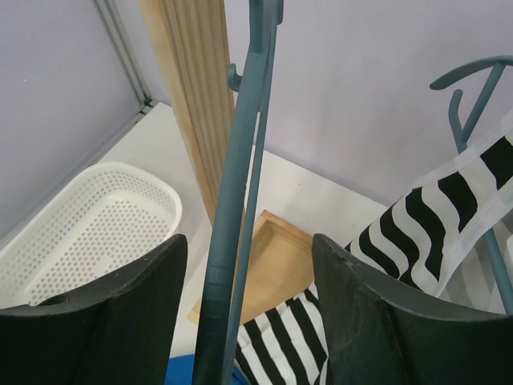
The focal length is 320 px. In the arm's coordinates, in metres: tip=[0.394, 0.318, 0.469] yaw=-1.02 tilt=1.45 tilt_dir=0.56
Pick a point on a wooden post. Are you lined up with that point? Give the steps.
Wooden post: at (186, 28)
Spot straight below the gripper: (248, 237)
Gap right in the picture ≈ -0.032 m
Gap up in the picture ≈ 0.091 m
Picture right, in the arm's axes = (cos(yaw), sin(yaw)) = (cos(-1.02), sin(-1.02)) = (0.523, -0.852)
Picture up, in the arm's axes = (-sin(yaw), cos(yaw)) = (0.852, 0.523)
Move = gap right * picture right + gap up * picture up = -0.032 * (0.523, -0.852) + 0.091 * (0.852, 0.523) = (0.061, 0.075) m
New position = tip + move = (0.394, 0.318) + (0.061, 0.075) = (0.455, 0.393) m
Length of the move = sqrt(0.061^2 + 0.075^2) = 0.097 m
Lined up (within 0.02 m)? 0.097 >= 0.02, so no
